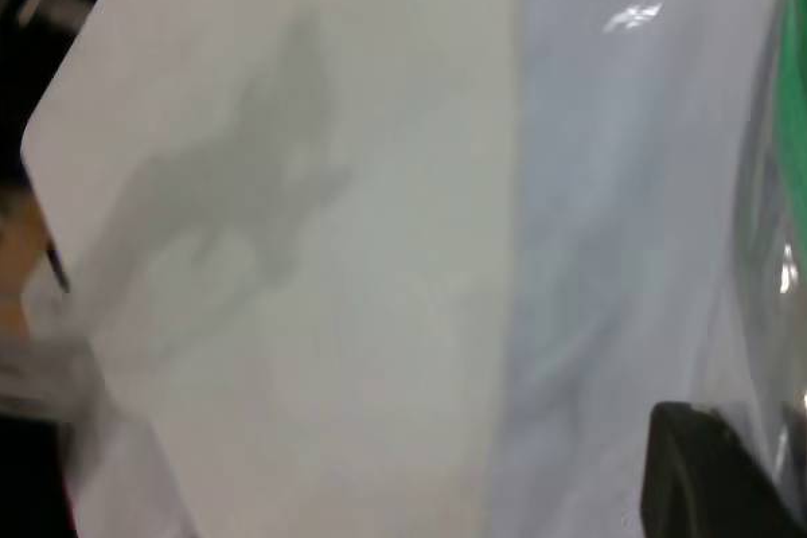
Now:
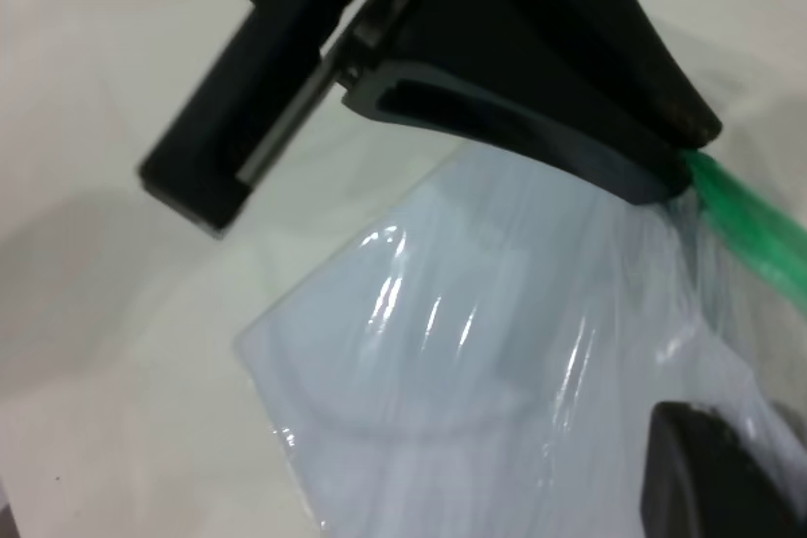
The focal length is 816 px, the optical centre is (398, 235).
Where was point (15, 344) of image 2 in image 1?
[171, 350]
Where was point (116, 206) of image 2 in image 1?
[242, 203]
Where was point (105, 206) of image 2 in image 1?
[233, 205]
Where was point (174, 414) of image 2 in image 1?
[313, 399]
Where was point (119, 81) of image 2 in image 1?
[234, 83]
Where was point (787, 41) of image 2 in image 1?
out of view
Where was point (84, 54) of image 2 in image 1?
[202, 65]
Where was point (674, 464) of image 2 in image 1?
on the gripper
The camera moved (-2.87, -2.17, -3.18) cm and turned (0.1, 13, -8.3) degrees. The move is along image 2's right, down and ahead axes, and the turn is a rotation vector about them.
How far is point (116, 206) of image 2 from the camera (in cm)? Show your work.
Same point in image 1: (242, 203)
Lens distortion: small
Without the rotation = (242, 203) rotated by (-0.1, -13, 8.3) degrees = (45, 164)
Disparity in x = 45 - 116 = -71 px
Pixels from centre = 45 - 398 = -353 px
Depth = (focal length * move right - pixels from centre * move ahead) / disparity = (816 * (-2.87) - (-353) * (-3.18)) / (-71) = (-2341.92 - 1122.54) / (-71) = -3464.46 / (-71) = 48.8 cm
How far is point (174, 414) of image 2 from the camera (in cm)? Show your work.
Same point in image 1: (313, 399)
Lens distortion: small
Without the rotation = (313, 399) rotated by (-0.1, -13, 8.3) degrees = (94, 381)
Disparity in x = 94 - 174 = -80 px
Pixels from centre = 94 - 398 = -304 px
Depth = (focal length * move right - pixels from centre * move ahead) / disparity = (816 * (-2.87) - (-304) * (-3.18)) / (-80) = (-2341.92 - 966.72) / (-80) = -3308.64 / (-80) = 41.4 cm
